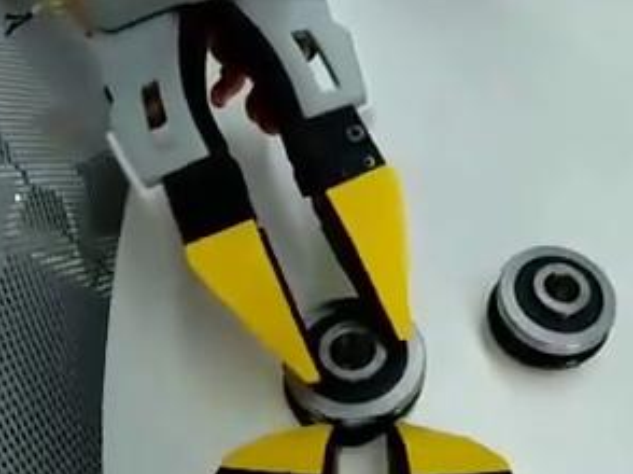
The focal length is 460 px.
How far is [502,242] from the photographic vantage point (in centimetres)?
17.2

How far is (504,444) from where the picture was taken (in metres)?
0.12

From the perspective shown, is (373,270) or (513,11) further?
(513,11)

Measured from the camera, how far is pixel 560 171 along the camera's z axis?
198 mm

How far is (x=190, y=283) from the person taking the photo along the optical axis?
0.18 meters

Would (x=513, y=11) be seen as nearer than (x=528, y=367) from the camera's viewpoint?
No

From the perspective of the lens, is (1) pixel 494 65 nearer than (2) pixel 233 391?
No

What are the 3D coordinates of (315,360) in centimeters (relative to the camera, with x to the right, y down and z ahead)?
(-0.1, 3.5, 12.6)

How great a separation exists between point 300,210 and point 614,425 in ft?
0.49

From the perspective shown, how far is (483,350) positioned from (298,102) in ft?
0.33

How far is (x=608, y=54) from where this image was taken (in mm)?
287

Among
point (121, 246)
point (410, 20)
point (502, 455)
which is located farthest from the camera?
point (410, 20)

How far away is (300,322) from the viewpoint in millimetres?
127

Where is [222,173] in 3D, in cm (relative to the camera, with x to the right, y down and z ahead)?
(-2.6, -1.7, 12.5)

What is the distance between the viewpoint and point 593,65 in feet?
0.90

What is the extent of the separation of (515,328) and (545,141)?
13.1 cm

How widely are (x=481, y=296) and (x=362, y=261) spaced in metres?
0.06

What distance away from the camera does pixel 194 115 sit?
130mm

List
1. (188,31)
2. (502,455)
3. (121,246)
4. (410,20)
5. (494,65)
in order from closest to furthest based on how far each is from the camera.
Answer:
1. (502,455)
2. (188,31)
3. (121,246)
4. (494,65)
5. (410,20)

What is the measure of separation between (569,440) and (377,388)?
64mm

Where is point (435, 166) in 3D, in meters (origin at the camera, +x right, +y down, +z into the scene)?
(0.057, -0.033, 0.209)

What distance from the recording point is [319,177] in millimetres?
127
